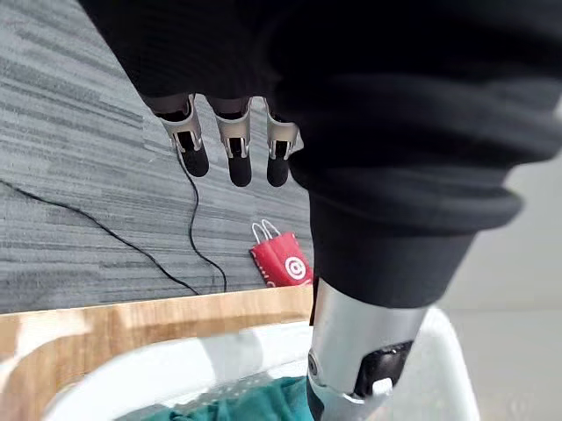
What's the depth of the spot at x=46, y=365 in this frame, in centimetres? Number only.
13.0
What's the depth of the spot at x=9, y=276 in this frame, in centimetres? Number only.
48.8
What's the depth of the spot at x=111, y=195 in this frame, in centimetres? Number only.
65.6
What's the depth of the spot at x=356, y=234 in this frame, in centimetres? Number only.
5.2
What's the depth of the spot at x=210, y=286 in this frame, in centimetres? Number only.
74.6
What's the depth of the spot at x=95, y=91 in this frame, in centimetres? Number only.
70.5
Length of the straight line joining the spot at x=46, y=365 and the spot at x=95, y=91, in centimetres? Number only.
80.9
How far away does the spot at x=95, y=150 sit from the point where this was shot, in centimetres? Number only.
66.3
